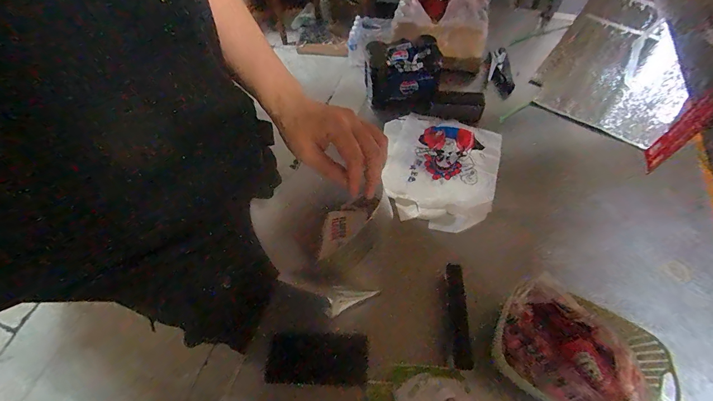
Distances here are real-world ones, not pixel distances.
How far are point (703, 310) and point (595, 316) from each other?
28.5cm

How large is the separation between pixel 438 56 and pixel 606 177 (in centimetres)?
50.4

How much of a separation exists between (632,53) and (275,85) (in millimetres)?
921

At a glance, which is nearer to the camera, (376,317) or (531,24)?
(376,317)

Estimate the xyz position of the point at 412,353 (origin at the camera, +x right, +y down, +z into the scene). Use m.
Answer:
(0.089, 0.243, 0.515)

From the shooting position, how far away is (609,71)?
0.86 metres

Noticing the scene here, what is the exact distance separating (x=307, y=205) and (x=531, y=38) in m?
1.00

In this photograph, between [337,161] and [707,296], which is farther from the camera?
[707,296]

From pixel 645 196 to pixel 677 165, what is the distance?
92 millimetres

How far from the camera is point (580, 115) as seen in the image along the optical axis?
31.57 inches

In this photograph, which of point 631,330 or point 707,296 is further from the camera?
point 707,296

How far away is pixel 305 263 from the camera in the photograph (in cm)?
53.8

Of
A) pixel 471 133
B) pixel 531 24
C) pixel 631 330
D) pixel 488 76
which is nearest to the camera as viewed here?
pixel 631 330

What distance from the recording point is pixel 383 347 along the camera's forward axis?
523 millimetres

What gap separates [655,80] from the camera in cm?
82.1

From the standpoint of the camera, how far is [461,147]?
77.1 cm

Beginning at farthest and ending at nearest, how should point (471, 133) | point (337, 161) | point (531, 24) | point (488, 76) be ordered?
point (531, 24) > point (488, 76) > point (471, 133) > point (337, 161)

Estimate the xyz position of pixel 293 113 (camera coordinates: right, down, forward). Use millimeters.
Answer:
(-77, -106, 392)

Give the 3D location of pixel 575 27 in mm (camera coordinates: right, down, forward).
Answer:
(649, -513, 960)

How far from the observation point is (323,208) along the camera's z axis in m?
0.54

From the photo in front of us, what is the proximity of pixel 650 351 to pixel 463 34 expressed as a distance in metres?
0.83

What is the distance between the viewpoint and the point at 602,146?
77.1 centimetres

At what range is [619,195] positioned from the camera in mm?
754
